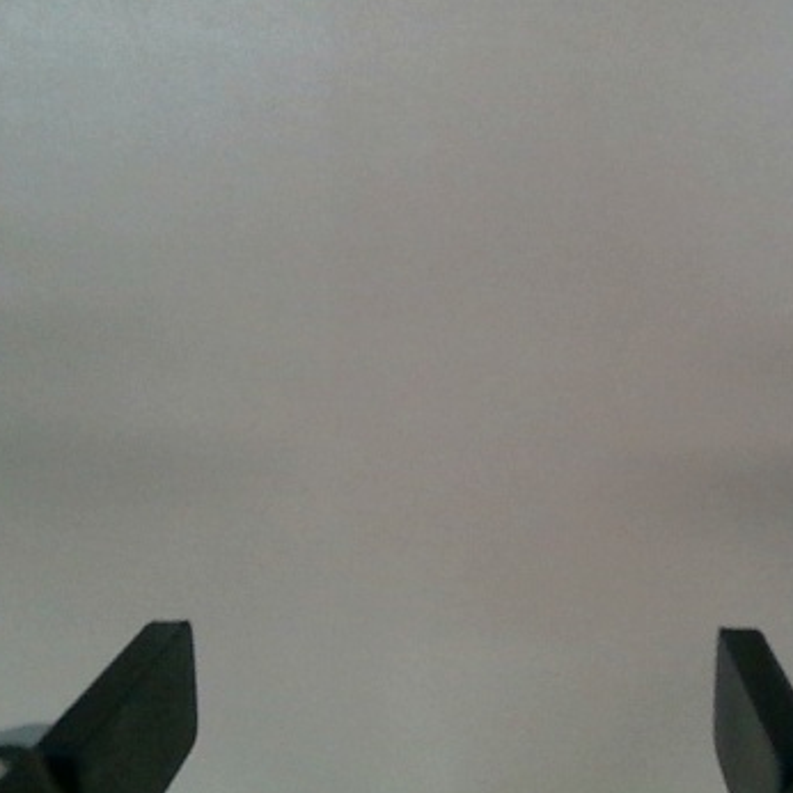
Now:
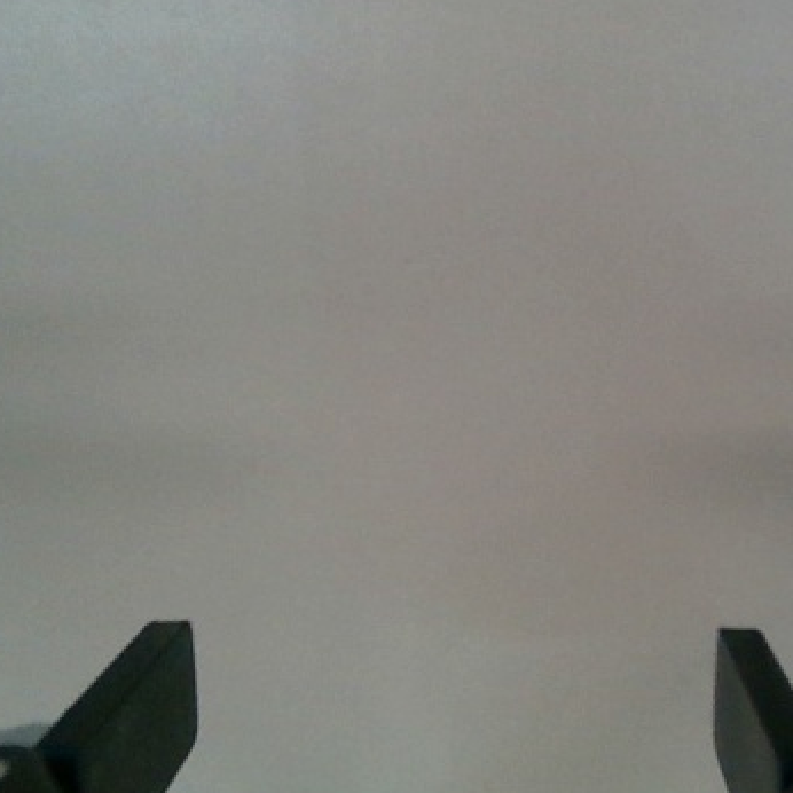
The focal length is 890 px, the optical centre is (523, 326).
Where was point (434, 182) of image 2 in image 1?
[460, 193]
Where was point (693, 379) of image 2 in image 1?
[709, 393]
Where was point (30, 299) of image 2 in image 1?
[57, 298]
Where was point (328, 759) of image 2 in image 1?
[335, 765]
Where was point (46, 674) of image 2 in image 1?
[57, 673]
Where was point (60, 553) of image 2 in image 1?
[76, 551]
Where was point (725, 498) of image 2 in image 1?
[737, 512]
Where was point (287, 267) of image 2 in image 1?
[312, 273]
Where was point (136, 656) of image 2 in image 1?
on the gripper
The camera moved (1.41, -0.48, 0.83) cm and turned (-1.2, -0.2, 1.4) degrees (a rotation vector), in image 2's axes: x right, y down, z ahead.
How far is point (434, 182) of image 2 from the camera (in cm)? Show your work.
Same point in image 1: (460, 193)
Lens distortion: small
Without the rotation = (460, 193) rotated by (1.2, 0.2, -1.4) degrees = (459, 175)
Parallax in x = 459 - 434 = 25 px
Pixels from centre = 459 - 523 = -64 px
Depth = (focal length * move right - pixels from centre * move ahead) / parallax = (890 * 1.41 - (-64) * 0.83) / 25 = (1254.9 - (-53.12)) / 25 = 1308.02 / 25 = 52.3 cm
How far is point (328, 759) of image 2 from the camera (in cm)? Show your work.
Same point in image 1: (335, 765)
Lens distortion: small
Without the rotation = (335, 765) rotated by (1.2, 0.2, -1.4) degrees = (351, 746)
Parallax in x = 351 - 328 = 23 px
Pixels from centre = 351 - 523 = -172 px
Depth = (focal length * move right - pixels from centre * move ahead) / parallax = (890 * 1.41 - (-172) * 0.83) / 23 = (1254.9 - (-142.76)) / 23 = 1397.66 / 23 = 60.8 cm
